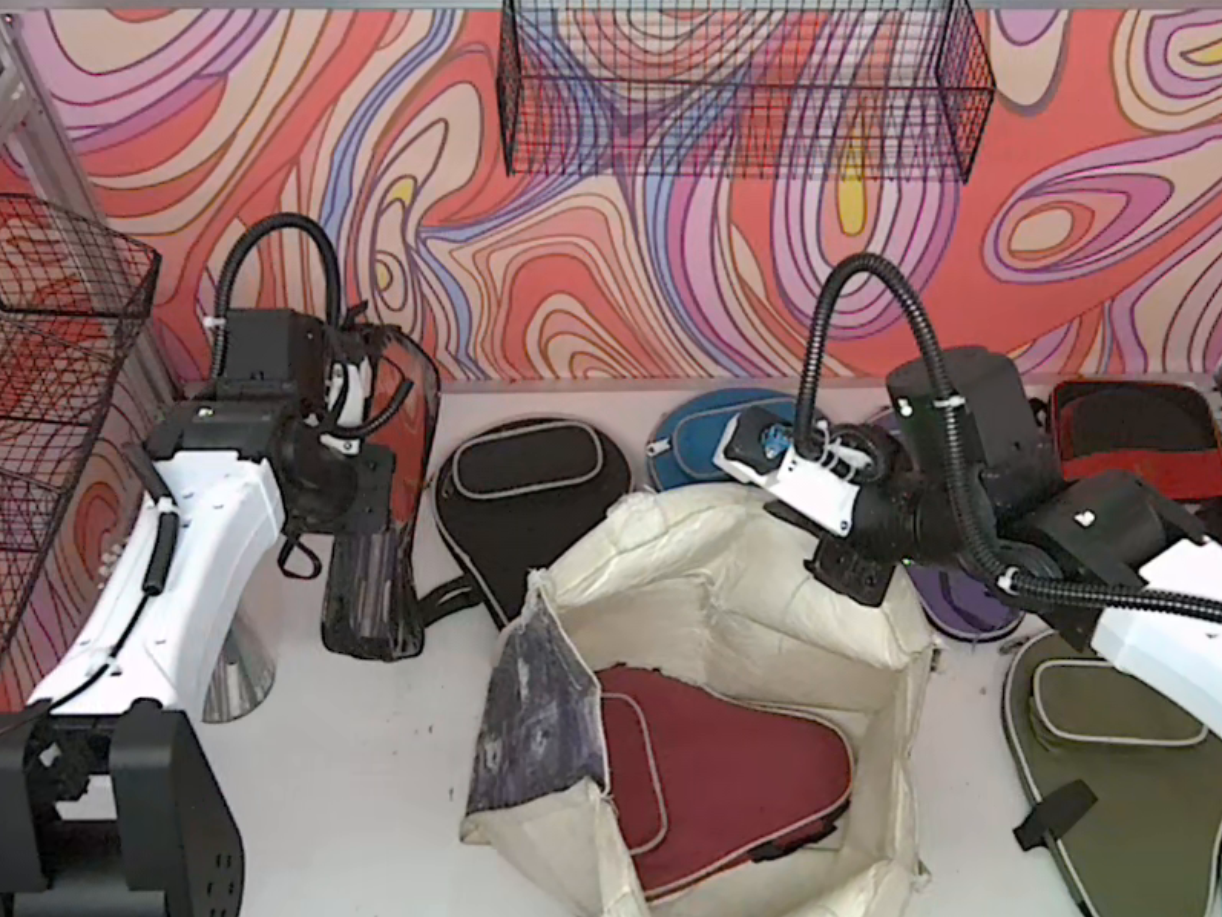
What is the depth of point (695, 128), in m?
1.035
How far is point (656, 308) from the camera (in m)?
1.196
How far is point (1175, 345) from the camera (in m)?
1.239
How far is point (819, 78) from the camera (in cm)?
100.6
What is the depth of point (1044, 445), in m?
0.589
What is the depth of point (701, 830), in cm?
87.8
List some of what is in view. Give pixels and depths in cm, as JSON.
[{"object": "green paddle case", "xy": [1121, 782], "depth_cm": 91.9}]
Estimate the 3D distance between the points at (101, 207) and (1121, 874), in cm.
107.3
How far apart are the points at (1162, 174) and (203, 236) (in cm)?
93.6
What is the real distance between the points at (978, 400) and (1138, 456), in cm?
62.6
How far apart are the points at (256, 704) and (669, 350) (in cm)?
56.1
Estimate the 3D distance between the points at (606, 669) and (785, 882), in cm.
22.3
